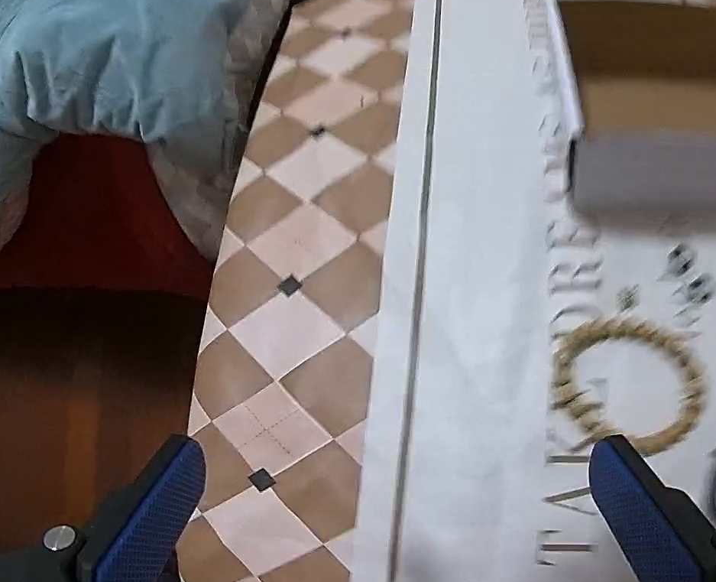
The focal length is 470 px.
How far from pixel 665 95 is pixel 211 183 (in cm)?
40.0

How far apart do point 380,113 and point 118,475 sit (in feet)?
2.93

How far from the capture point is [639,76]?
265 millimetres

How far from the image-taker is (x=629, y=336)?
219mm

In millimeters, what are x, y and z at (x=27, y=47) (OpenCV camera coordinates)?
(-306, -222, 306)

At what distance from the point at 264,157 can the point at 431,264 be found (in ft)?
0.55

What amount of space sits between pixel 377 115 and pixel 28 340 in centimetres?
121.7

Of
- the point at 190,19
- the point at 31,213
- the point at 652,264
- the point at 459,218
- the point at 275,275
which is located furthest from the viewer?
the point at 31,213

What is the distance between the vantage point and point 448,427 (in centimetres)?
23.7

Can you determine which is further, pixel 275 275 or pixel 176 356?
pixel 176 356

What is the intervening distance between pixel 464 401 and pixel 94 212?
0.49m

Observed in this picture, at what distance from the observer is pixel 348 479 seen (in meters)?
0.24

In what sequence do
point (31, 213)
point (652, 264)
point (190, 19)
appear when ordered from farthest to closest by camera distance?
point (31, 213)
point (190, 19)
point (652, 264)

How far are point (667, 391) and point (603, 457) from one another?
146 millimetres

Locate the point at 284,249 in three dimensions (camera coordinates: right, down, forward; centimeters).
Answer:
(-5.0, -2.8, 31.5)

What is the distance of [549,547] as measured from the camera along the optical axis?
19.6 cm

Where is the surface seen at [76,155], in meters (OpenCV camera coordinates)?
(-0.302, -0.144, 0.422)

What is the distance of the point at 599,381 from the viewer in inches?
8.54

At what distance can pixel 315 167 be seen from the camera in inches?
13.07

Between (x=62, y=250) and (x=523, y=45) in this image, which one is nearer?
(x=523, y=45)

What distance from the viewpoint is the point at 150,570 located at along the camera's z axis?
76mm

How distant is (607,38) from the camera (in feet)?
0.80

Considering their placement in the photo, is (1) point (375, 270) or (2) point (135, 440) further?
(2) point (135, 440)
